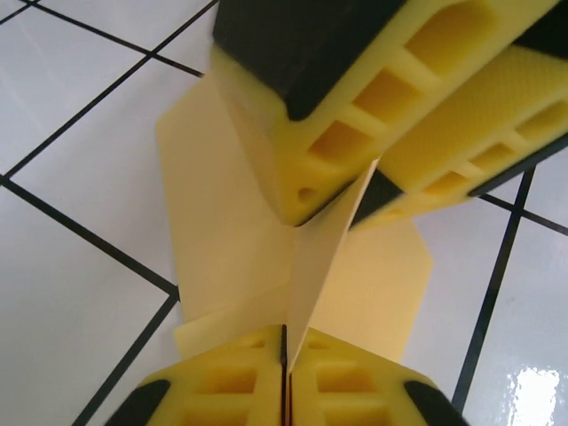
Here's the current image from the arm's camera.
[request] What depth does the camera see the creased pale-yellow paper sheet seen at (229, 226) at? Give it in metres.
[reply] Maybe 0.143 metres.
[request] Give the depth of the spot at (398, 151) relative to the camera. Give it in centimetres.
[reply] Close to 7.5 centimetres.
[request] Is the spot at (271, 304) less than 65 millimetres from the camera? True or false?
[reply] false
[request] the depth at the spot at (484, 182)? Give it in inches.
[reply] Somewhere near 3.3 inches.
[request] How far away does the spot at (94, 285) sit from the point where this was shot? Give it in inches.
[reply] Estimated at 5.2 inches.
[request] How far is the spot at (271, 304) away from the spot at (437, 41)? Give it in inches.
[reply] They're about 3.9 inches apart.
